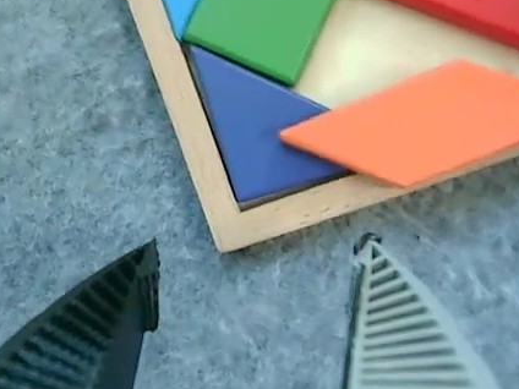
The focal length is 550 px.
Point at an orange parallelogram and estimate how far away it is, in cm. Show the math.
Position in the image: (455, 115)
Endpoints: (412, 78), (447, 171)
Span in the image = √((447 − 412)² + (171 − 78)²) = 99 px
Physical span ≈ 2.5 cm
Distance = focal length × physical span ÷ span in the image = 550 × 2.5 ÷ 99 = 13.9 cm
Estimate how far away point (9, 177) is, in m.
0.18
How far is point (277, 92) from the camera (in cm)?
15.4
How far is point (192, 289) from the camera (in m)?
0.17
